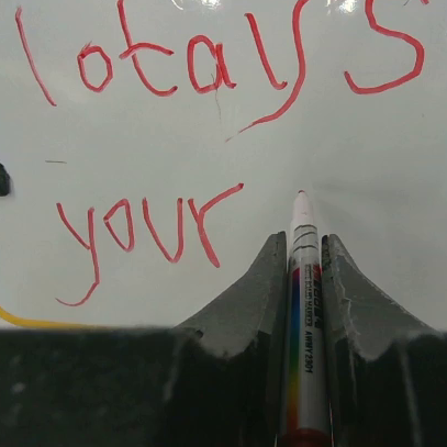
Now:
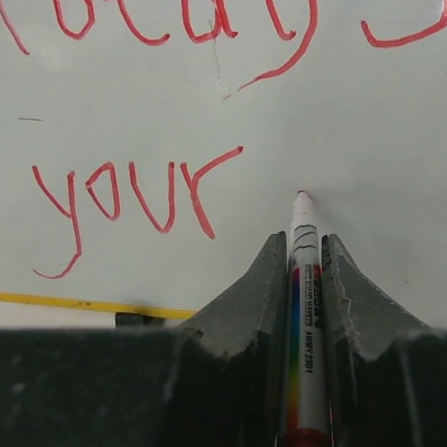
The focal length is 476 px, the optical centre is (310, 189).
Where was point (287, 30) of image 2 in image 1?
[279, 80]
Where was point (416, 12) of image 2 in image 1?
[392, 63]
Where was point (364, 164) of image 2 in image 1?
[352, 197]
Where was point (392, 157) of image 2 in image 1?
[378, 191]
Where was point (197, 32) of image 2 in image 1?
[201, 84]
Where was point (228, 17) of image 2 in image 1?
[228, 70]
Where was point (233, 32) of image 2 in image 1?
[232, 83]
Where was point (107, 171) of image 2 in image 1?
[122, 207]
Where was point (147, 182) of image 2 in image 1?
[158, 217]
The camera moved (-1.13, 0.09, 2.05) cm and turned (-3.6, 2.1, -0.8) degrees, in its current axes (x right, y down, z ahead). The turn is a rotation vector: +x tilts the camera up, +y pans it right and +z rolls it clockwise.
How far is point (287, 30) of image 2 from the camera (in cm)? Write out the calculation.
Same point in image 1: (279, 80)
Lens distortion: small
With the camera's turn undone = (279, 80) rotated by (3.6, -2.1, 0.8) degrees = (263, 47)
Shift in x = 263 - 287 = -24 px
Pixels from centre = 263 - 310 = -47 px
Depth = (focal length * move right - pixels from centre * move ahead) / shift = (476 * (-1.13) - (-47) * 2.05) / (-24) = (-537.88 - (-96.35)) / (-24) = -441.53 / (-24) = 18.4 cm
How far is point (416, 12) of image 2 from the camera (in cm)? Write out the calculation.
Same point in image 1: (392, 63)
Lens distortion: small
With the camera's turn undone = (392, 63) rotated by (3.6, -2.1, 0.8) degrees = (377, 32)
Shift in x = 377 - 416 = -39 px
Pixels from centre = 377 - 310 = 67 px
Depth = (focal length * move right - pixels from centre * move ahead) / shift = (476 * (-1.13) - 67 * 2.05) / (-39) = (-537.88 - 137.35) / (-39) = -675.23 / (-39) = 17.3 cm
